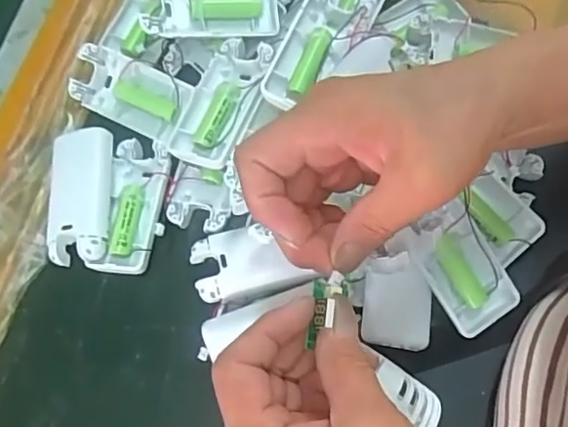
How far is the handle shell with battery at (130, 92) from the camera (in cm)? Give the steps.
Opposite edges: (78, 52), (187, 104)
True size ≈ 8.4 cm
Apparent size = √((187 - 78)² + (104 - 52)²) = 121 px
Focal length ≈ 580 px
Depth = focal length × true size / apparent size = 580 × 8.4 / 121 = 40.3 cm
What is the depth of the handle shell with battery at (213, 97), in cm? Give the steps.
Opposite edges: (261, 42), (201, 167)
True size ≈ 9.4 cm
Apparent size = √((261 - 201)² + (167 - 42)²) = 139 px
Depth = focal length × true size / apparent size = 580 × 9.4 / 139 = 39.2 cm
